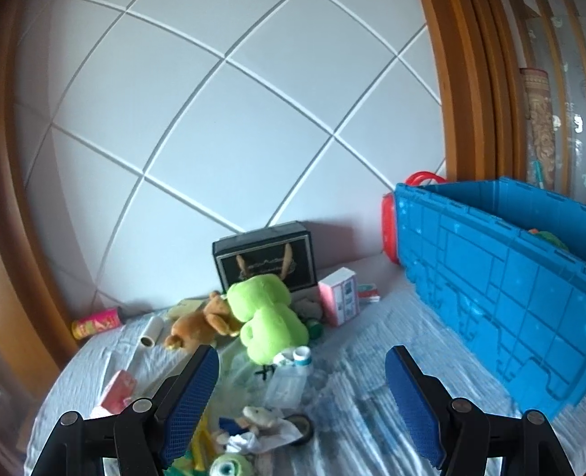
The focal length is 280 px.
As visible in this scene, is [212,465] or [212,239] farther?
[212,239]

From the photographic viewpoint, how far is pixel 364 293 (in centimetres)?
72.9

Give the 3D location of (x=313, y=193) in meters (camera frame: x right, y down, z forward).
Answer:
(0.066, -0.144, 0.895)

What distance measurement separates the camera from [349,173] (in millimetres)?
902

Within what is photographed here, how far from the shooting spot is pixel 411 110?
2.902ft

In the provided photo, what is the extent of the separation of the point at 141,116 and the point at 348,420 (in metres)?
0.919

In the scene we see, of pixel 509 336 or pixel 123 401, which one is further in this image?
pixel 123 401

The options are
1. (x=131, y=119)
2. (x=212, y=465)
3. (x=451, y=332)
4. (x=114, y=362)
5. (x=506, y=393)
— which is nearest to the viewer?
(x=212, y=465)

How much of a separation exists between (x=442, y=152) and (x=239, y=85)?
31.05 inches

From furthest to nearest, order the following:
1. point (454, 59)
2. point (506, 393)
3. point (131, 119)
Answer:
point (454, 59) > point (131, 119) > point (506, 393)

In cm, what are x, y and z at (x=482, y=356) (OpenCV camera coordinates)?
(33.2, 19.7, 37.0)

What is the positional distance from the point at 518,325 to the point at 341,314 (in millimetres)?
414

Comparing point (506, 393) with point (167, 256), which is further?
point (167, 256)

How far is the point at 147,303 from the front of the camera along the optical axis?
84.9 cm

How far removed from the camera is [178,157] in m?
0.754

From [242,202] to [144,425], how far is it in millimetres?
810

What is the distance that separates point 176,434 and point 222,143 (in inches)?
31.89

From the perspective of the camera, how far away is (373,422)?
0.377m

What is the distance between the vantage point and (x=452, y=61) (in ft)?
2.430

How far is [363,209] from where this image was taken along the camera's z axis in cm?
95.2

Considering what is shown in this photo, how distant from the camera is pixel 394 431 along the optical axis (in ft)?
1.151

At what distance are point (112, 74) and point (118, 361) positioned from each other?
0.850 metres

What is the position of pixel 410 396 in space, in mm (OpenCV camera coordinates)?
(42, 55, 80)
